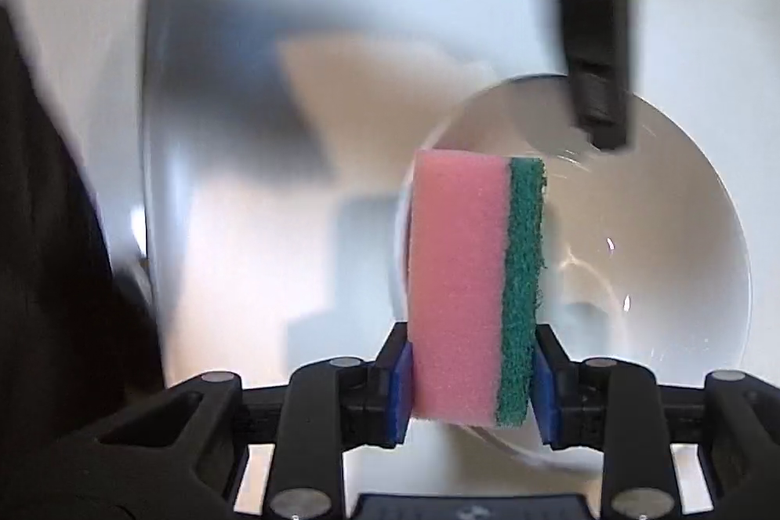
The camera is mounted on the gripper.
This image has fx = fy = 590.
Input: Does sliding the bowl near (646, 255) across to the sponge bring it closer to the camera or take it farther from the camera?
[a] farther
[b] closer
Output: b
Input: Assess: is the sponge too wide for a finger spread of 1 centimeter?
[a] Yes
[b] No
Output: a
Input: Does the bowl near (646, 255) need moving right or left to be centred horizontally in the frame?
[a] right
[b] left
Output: b
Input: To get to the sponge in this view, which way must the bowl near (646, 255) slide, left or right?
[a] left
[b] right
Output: a
